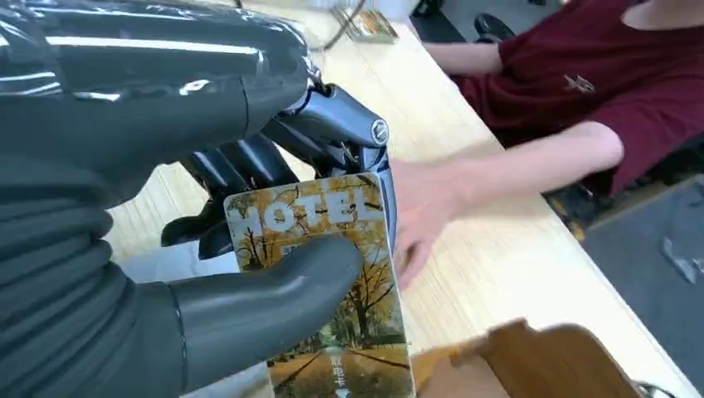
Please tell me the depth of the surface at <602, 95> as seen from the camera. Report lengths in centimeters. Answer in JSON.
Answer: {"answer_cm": 54.6}
